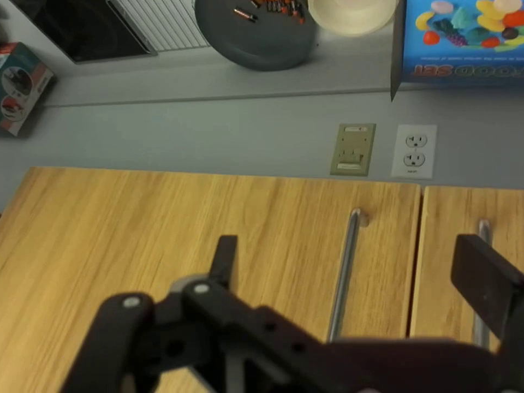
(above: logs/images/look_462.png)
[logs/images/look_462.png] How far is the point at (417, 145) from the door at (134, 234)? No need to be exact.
Somewhere around 543 mm.
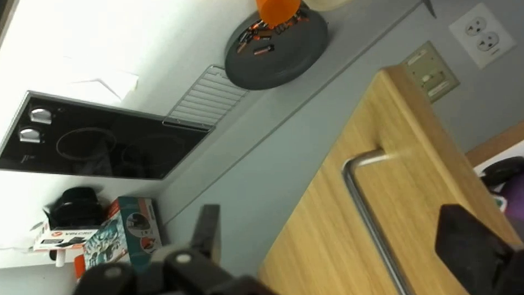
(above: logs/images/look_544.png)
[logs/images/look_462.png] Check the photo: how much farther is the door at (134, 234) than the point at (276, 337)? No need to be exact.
by 290 mm
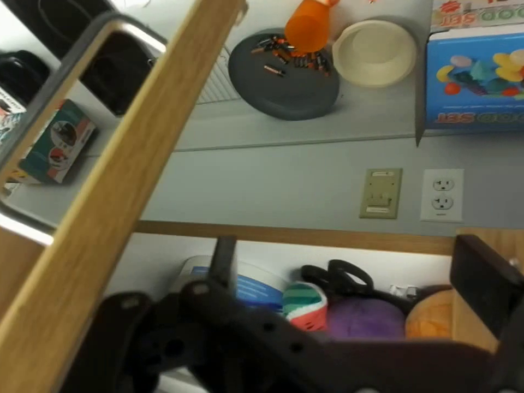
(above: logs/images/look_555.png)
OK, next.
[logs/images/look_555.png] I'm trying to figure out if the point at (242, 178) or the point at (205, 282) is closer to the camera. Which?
The closer one is the point at (205, 282).
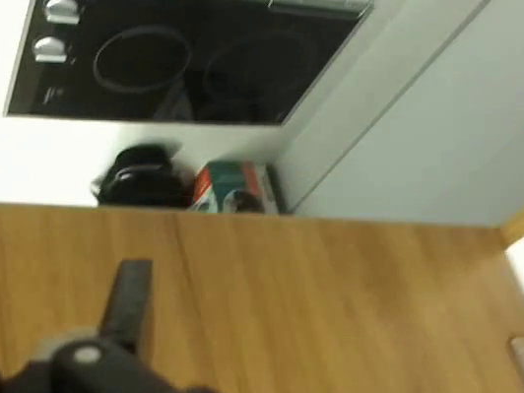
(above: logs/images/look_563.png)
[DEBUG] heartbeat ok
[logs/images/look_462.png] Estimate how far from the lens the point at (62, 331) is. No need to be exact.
Looks like 355 mm.
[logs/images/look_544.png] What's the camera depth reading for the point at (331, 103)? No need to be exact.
I'd estimate 994 mm.
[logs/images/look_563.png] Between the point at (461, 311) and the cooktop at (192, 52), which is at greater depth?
The cooktop at (192, 52).
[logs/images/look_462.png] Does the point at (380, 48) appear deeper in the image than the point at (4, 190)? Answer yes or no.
no
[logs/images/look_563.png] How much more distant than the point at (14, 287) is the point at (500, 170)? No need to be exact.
Approximately 690 mm.
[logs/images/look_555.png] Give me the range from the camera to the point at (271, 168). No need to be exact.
Its depth is about 957 mm.
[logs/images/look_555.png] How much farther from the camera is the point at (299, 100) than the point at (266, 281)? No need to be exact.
Around 493 mm, I think.
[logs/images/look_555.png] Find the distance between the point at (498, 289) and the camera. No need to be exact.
Somewhere near 127 mm.
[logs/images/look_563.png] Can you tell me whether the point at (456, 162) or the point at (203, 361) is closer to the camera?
I'd say the point at (203, 361).
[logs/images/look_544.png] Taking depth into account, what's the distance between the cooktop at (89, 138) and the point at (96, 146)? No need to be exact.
Roughly 52 mm in a straight line.
